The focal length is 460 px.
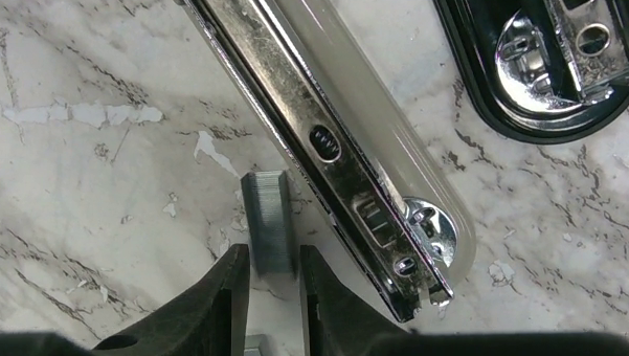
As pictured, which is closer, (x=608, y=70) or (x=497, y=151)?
(x=608, y=70)

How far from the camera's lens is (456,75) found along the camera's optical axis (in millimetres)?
128

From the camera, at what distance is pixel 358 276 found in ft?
0.49

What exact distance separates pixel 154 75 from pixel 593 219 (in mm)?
138

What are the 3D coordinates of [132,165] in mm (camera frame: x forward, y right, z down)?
(152, -62, -4)

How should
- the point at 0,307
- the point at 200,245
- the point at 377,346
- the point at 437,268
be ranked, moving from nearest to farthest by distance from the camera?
the point at 377,346 < the point at 437,268 < the point at 200,245 < the point at 0,307

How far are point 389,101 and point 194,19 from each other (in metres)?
0.06

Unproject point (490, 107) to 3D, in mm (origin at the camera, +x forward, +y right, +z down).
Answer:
(121, 46, -18)

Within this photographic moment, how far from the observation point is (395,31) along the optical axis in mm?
127

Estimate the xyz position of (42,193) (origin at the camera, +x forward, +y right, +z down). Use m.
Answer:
(0.162, -0.101, 0.006)

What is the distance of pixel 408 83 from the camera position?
130mm

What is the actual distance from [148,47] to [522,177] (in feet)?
0.39

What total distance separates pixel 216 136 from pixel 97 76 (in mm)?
44

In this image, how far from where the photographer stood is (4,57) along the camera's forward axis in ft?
0.49

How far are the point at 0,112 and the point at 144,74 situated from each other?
0.06 meters

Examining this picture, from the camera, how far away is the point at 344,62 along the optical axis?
0.12 meters

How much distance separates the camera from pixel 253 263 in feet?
0.50

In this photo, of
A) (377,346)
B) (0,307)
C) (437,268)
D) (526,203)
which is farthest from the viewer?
(0,307)

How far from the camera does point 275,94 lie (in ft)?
0.36

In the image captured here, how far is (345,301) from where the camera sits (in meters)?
0.09

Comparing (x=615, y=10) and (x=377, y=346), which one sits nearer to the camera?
(x=377, y=346)

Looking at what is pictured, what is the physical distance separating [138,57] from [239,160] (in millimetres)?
45

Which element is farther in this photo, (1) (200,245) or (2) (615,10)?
(1) (200,245)
